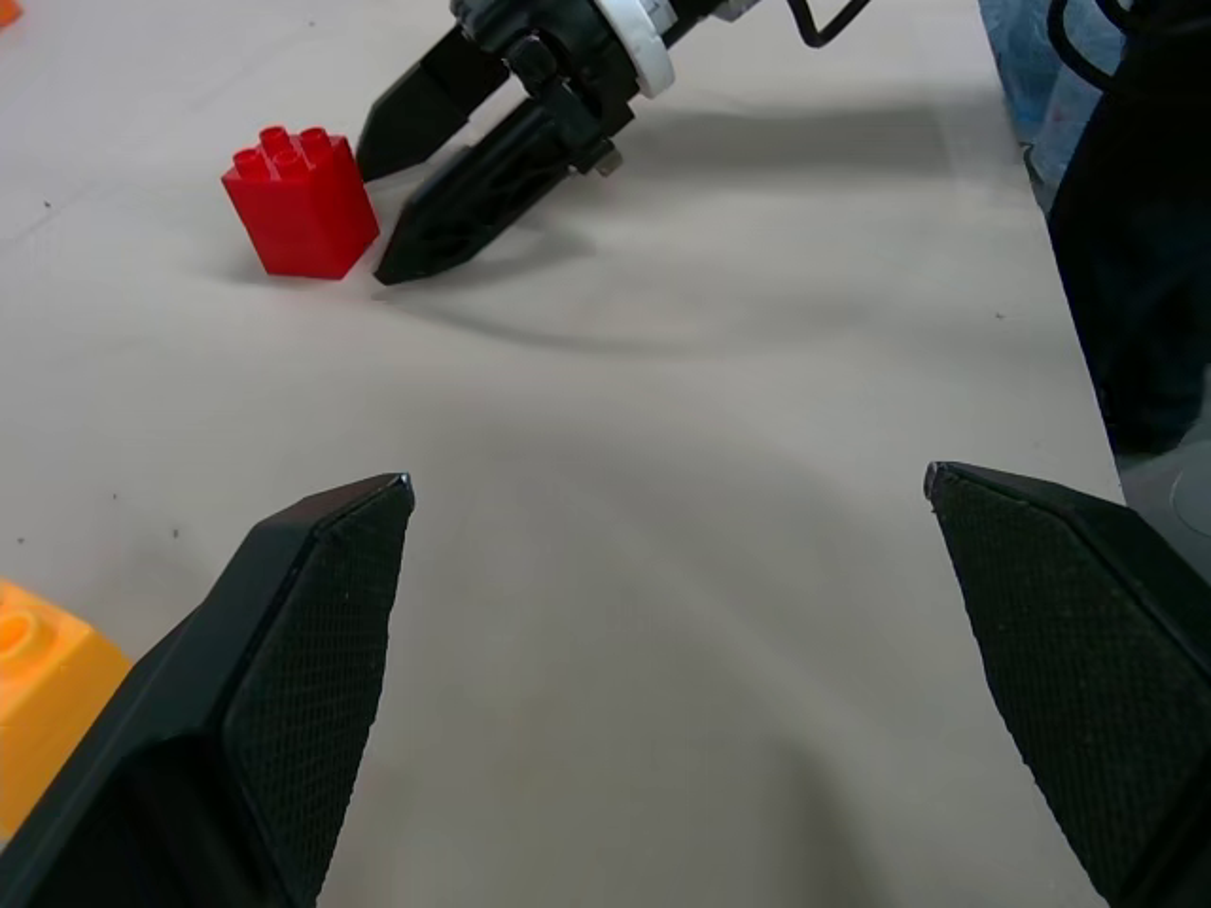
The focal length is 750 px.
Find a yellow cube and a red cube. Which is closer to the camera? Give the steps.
Yellow cube: at (38, 698), depth: about 12.3 cm
Red cube: at (298, 201), depth: about 24.3 cm
Depths: 12.3 < 24.3
Closer to the camera: yellow cube
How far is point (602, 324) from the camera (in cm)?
23.2
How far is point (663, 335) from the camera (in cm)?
22.5
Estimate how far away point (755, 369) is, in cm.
21.1
